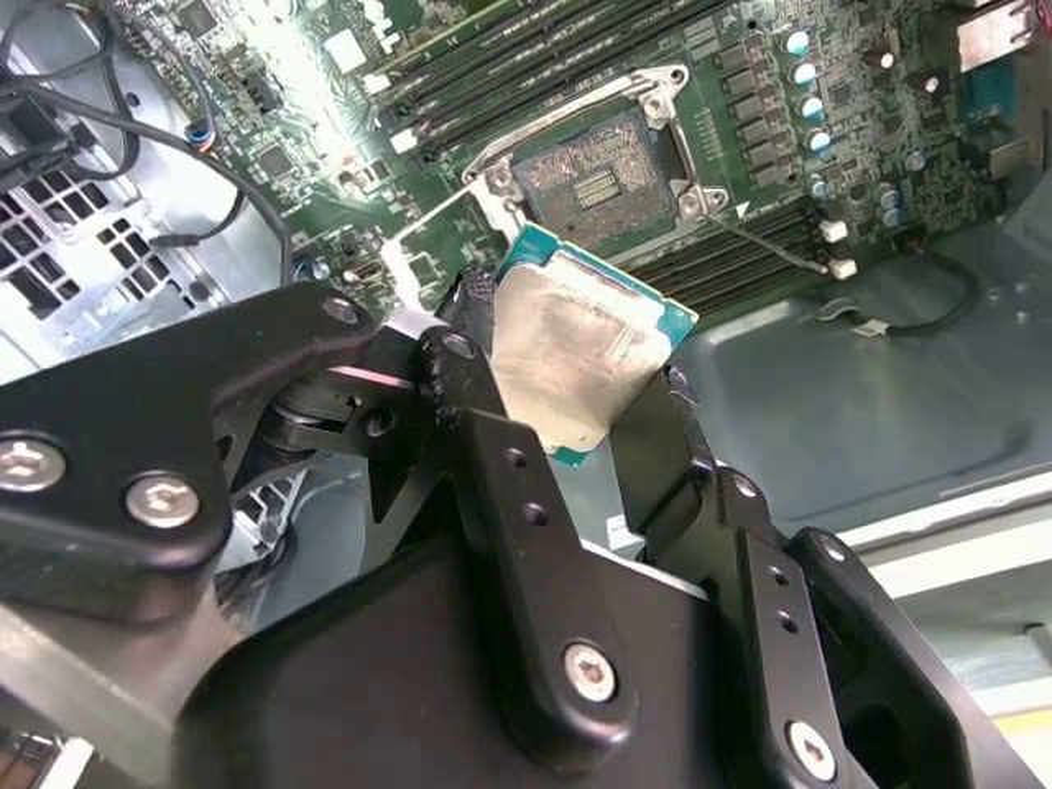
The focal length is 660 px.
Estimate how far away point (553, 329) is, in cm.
14.3
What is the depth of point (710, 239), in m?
0.299
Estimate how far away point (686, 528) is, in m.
0.116
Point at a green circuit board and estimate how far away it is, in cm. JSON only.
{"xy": [322, 86], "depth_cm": 26.6}
